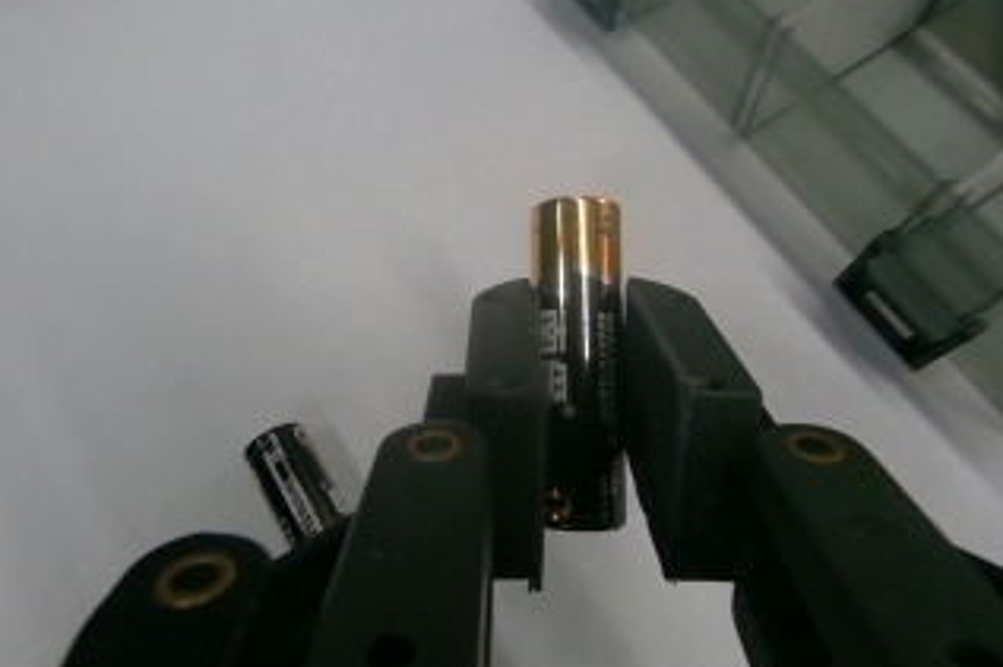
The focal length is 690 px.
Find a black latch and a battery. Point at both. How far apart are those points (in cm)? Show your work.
Black latch: at (909, 311), depth ≈ 14.2 cm
Battery: at (292, 485), depth ≈ 15.2 cm
Offset across the image ≈ 13.7 cm
Depth offset = 15.2 - 14.2 = 1.0 cm
Total distance = √(offset across the image² + depth offset²) = √(13.7² + 1.0²) = 13.7 cm
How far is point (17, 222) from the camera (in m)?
0.188
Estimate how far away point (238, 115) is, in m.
0.196
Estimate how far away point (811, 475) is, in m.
0.065
